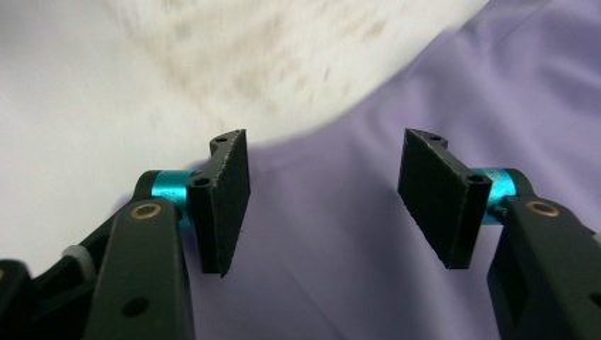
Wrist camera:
How far does the spot at (118, 133) lie from the point of view of this shot (centimeters)?
Answer: 13.6
Work out how far the spot at (434, 310) is from the spot at (210, 193). In centimeters, please.
Answer: 8.2
What's the z-distance of the spot at (433, 156) from the camera (centimeters)?
Answer: 7.5
Depth ordering question: the spot at (223, 75) in front of the spot at (210, 193) relative to the camera?
Answer: no
Give me the difference in range between the spot at (400, 131) and the spot at (434, 310), the first being farther. In centimeters, please.
Answer: 3.3
How far is the spot at (360, 309) from where the picture was taken (centimeters)?
Answer: 10.0
Distance of the spot at (223, 75) relative to the spot at (118, 133) (centimeters)?
Answer: 5.5
